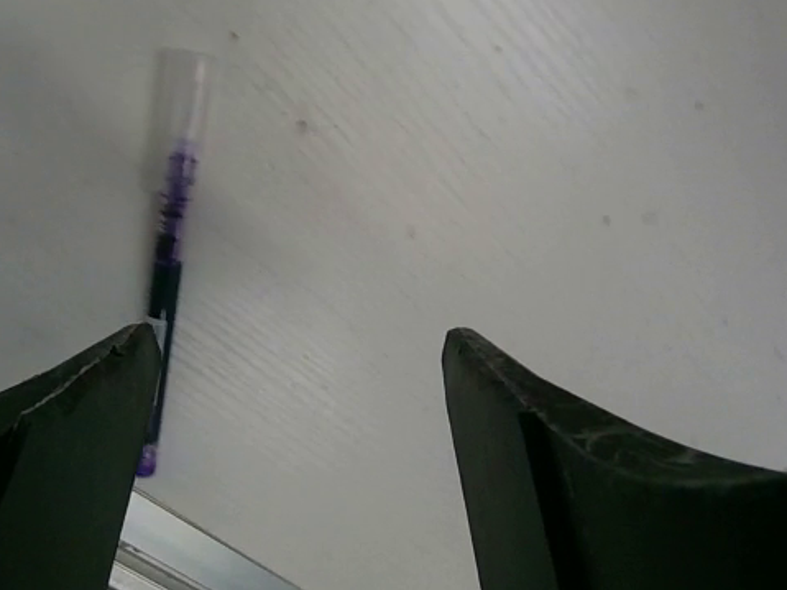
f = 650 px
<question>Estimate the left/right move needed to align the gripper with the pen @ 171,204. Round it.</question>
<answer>Left by 4 centimeters.</answer>
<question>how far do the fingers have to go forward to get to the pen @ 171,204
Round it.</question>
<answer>6 centimeters.</answer>
